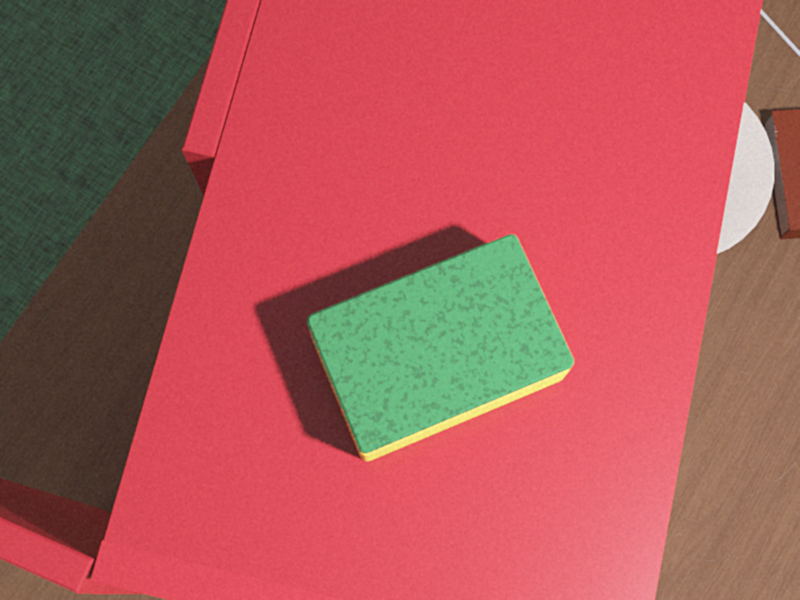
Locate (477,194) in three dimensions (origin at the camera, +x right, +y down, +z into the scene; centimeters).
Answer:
(3.2, -4.4, 49.7)

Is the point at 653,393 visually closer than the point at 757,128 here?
Yes

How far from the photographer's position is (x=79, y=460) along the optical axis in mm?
1105

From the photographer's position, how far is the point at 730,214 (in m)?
1.155

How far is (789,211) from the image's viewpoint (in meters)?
1.134

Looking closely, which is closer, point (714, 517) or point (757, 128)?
point (714, 517)

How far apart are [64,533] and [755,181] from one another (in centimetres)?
82.6

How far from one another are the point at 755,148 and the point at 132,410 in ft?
2.129

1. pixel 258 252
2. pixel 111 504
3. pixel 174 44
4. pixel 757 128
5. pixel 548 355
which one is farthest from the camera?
pixel 174 44

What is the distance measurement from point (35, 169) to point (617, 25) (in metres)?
1.575

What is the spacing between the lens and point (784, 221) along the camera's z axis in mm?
1150

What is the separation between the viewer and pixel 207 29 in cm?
199.3

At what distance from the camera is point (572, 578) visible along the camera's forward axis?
46.0 cm

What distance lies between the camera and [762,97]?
1.197 m

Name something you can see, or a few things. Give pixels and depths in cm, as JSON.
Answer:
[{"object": "sponge", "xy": [439, 346], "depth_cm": 45.0}]

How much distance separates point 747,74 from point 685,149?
0.044 meters

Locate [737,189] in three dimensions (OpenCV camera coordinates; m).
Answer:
(0.328, -0.107, 1.164)

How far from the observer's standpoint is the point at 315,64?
20.08 inches
